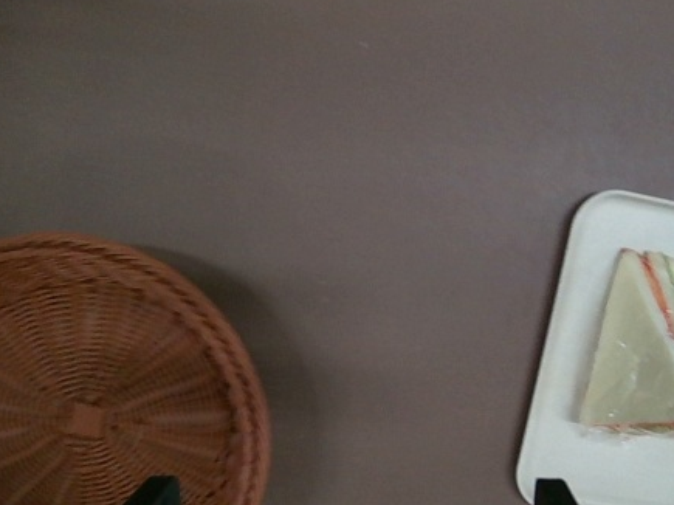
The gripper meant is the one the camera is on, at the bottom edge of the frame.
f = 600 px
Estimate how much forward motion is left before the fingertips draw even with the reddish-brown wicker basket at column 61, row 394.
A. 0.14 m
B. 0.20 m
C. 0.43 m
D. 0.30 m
D
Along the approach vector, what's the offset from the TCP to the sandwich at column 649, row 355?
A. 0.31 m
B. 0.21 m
A
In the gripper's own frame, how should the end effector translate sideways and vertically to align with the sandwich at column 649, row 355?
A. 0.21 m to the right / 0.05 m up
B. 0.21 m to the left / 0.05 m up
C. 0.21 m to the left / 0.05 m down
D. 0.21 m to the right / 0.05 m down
D
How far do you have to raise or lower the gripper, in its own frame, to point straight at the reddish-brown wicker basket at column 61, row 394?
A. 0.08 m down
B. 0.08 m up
A
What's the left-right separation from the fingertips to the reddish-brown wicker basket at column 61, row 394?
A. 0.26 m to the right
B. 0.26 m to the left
B
